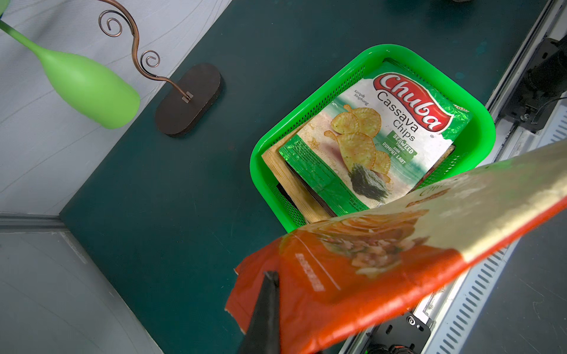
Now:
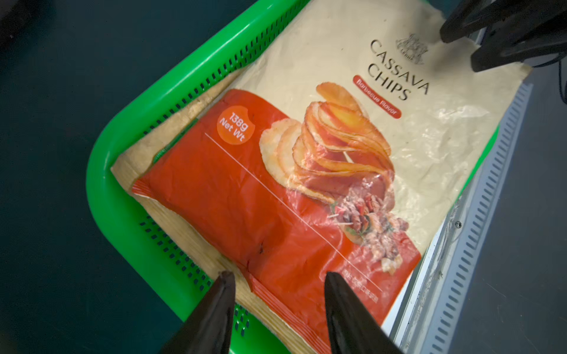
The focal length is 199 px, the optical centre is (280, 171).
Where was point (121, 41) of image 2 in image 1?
[255, 102]
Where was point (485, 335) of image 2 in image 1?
[516, 325]
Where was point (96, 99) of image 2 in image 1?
[242, 130]
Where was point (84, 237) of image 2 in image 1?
[232, 197]
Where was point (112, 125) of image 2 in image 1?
[259, 141]
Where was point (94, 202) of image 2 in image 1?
[251, 171]
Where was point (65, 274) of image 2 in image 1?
[223, 213]
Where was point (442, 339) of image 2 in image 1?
[465, 314]
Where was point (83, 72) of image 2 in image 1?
[237, 117]
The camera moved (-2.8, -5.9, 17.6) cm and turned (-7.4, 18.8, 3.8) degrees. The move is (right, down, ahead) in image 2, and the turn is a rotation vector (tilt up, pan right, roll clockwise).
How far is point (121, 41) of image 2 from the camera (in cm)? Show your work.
In image 1: (255, 102)
Lens distortion: small, but non-square pixels can throw off triangulation
Depth by eye ≈ 25.6 cm
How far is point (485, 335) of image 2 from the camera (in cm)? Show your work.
In image 1: (516, 325)
Lens distortion: small, but non-square pixels can throw off triangulation
Depth by eye ≈ 29.0 cm
